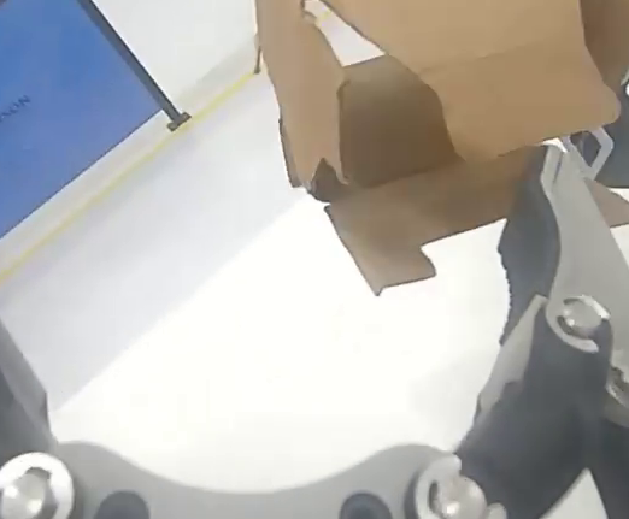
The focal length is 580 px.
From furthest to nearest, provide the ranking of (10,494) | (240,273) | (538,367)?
1. (240,273)
2. (538,367)
3. (10,494)

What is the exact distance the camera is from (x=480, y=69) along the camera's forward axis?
0.357 feet

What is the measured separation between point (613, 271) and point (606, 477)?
0.099ft

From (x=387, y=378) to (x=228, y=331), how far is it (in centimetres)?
20.5

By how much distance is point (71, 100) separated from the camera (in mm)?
2999

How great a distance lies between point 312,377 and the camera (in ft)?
1.764

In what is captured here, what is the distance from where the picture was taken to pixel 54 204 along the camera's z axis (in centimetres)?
322.6

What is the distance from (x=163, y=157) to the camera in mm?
3148

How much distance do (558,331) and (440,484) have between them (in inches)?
1.16

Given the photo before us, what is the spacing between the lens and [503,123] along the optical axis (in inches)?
4.33

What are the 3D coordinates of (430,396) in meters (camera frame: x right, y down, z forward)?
(0.084, 0.098, 0.466)

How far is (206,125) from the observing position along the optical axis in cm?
311.8

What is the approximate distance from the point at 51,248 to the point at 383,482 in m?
3.341

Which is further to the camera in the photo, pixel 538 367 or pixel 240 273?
pixel 240 273

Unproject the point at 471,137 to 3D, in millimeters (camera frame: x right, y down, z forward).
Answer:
(30, -23, 110)

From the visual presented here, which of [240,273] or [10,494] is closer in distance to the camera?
[10,494]

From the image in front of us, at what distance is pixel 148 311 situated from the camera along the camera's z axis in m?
2.115

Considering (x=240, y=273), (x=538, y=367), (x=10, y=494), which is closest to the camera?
(x=10, y=494)

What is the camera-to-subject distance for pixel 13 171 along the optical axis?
3.031m

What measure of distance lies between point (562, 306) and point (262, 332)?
0.529 meters

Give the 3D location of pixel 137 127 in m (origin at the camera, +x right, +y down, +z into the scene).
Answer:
(-1.027, -0.753, 3.230)

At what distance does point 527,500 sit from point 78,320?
2491mm
